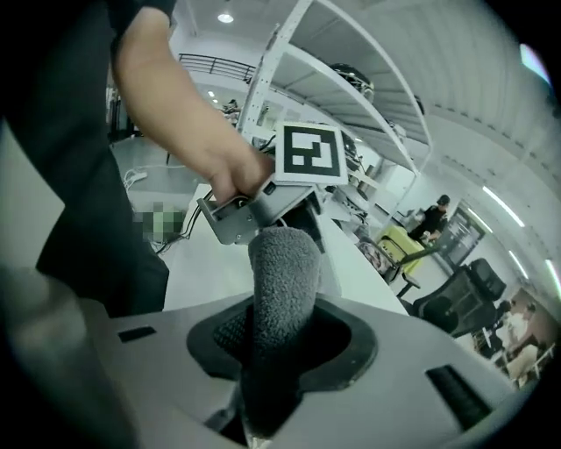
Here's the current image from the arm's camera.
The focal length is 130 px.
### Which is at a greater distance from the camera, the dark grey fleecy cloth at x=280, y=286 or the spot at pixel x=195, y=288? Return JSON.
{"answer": "spot at pixel x=195, y=288"}

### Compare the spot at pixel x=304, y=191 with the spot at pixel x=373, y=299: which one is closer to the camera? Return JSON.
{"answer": "spot at pixel x=304, y=191"}

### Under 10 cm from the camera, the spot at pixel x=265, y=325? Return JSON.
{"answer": true}

